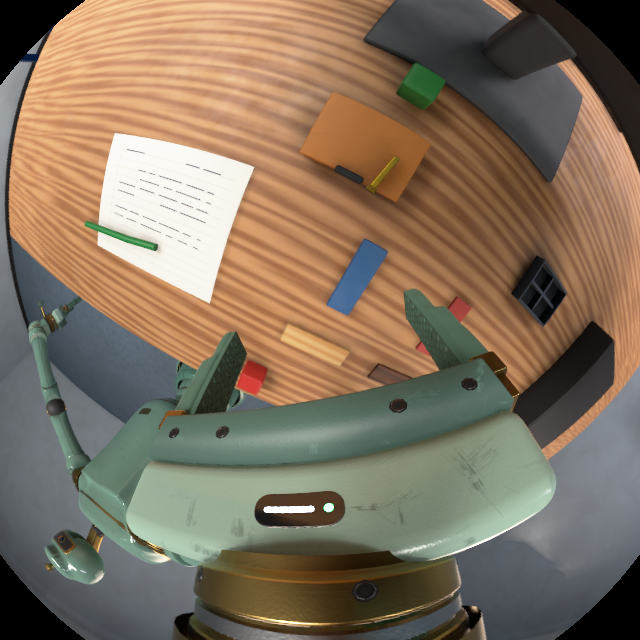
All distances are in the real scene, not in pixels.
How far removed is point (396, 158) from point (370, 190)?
5.0 cm

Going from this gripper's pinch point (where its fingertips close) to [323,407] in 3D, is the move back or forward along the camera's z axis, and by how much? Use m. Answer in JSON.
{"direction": "back", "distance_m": 0.090}

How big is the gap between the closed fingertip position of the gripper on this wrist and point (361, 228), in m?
0.213

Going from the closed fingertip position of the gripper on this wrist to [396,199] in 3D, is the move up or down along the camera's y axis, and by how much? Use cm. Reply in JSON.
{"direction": "up", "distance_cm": 14.7}

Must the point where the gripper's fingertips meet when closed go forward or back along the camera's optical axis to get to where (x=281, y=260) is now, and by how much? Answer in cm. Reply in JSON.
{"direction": "forward", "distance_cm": 19.3}

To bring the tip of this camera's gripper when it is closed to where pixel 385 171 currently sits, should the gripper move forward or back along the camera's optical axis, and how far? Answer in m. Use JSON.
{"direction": "forward", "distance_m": 0.070}

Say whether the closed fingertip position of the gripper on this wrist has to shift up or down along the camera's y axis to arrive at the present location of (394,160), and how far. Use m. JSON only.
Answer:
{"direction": "up", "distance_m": 0.179}

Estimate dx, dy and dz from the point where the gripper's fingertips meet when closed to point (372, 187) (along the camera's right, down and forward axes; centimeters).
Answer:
(5.8, -15.0, 8.1)

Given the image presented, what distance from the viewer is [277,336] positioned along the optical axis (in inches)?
16.46

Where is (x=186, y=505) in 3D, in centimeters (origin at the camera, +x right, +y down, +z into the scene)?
(-3.3, 4.5, 3.9)

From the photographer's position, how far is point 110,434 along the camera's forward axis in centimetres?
221.7

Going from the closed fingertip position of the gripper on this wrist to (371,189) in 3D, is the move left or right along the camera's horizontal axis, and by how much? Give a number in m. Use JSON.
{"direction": "right", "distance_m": 0.057}

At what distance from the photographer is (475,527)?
24mm

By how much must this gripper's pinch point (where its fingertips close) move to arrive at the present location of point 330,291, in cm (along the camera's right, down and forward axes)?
(1.6, -4.7, 21.3)

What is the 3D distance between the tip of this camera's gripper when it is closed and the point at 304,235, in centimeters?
21.1

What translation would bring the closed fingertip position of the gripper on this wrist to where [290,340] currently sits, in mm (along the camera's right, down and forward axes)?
(-51, 33, 257)

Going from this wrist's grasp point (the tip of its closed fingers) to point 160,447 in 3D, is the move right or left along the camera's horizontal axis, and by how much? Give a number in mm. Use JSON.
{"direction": "left", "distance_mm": 52}

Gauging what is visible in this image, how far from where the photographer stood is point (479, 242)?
298 mm
